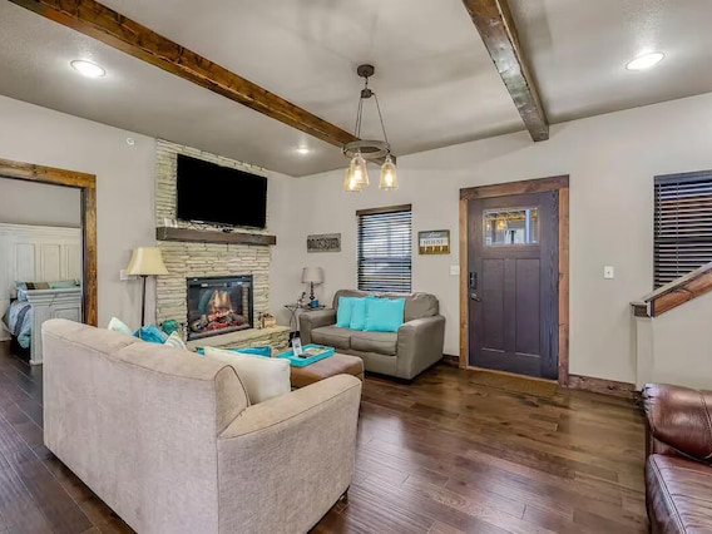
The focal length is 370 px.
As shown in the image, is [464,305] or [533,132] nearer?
[533,132]

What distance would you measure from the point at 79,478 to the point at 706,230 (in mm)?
4965

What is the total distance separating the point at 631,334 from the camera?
3577 millimetres

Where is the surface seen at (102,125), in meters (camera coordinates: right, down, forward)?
(-2.59, -1.44, 3.63)

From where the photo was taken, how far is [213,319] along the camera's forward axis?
15.8ft

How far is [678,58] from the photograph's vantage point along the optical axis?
2.70 meters

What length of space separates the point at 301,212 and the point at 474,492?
4.62 m

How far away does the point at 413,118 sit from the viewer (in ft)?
12.0

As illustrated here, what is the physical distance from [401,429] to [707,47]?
335 centimetres

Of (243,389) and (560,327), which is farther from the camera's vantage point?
(560,327)

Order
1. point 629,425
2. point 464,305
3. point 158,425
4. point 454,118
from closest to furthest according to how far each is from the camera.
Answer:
point 158,425 → point 629,425 → point 454,118 → point 464,305

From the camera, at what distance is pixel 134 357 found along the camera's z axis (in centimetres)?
155

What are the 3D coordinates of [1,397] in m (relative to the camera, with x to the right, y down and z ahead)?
(-3.24, 1.20, 3.20)

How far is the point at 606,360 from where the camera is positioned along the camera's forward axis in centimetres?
369

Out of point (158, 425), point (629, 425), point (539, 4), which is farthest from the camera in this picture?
point (629, 425)

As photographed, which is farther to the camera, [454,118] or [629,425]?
[454,118]

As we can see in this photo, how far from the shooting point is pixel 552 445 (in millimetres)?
2591

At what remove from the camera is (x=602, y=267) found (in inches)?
146

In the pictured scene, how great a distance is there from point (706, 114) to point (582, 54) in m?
1.59

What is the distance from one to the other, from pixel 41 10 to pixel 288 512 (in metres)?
2.73

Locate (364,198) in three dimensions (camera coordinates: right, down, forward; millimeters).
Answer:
(105, -967, 5227)

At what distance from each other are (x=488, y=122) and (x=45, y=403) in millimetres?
4345

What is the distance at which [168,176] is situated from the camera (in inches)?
166
